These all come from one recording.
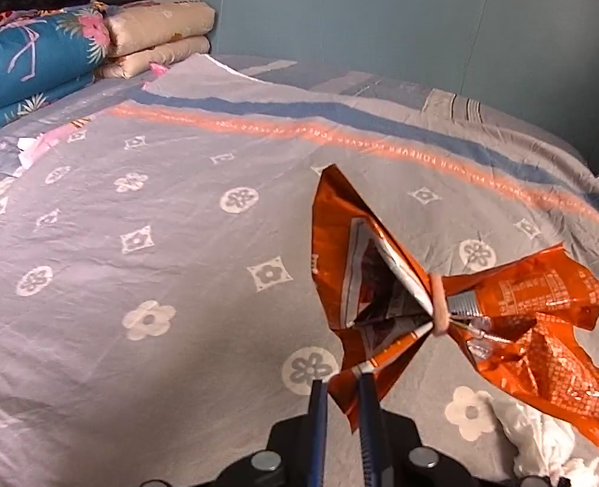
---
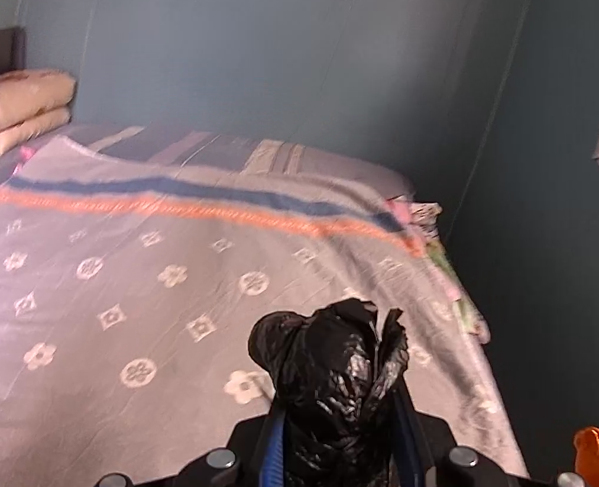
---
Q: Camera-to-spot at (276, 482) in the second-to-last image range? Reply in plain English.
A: About 6.6 cm from the camera.
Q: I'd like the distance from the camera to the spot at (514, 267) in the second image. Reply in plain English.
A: Close to 106.4 cm.
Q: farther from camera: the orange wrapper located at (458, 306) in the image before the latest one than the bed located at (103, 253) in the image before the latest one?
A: No
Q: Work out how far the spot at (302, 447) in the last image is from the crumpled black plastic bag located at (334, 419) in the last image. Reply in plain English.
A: Straight line: 1.3 cm.
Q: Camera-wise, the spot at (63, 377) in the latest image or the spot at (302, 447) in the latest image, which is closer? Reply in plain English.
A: It's the spot at (302, 447) in the latest image.
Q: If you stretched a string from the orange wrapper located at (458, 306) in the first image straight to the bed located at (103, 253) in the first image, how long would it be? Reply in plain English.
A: About 36.3 cm.
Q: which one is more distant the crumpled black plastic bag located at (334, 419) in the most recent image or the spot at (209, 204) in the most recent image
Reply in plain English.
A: The farther one is the spot at (209, 204) in the most recent image.
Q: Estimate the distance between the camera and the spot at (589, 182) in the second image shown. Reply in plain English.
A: Depth: 74.9 cm.
